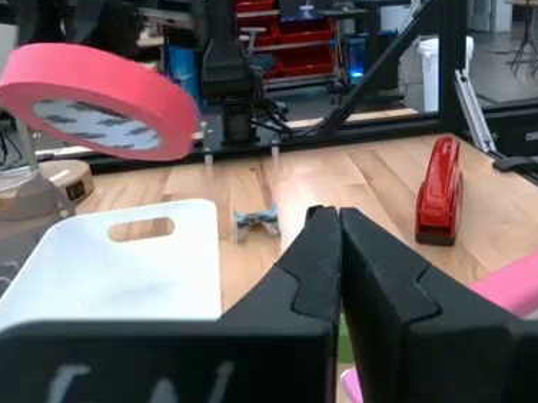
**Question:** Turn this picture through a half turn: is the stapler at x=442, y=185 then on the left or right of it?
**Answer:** left

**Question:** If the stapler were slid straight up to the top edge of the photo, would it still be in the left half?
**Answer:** no

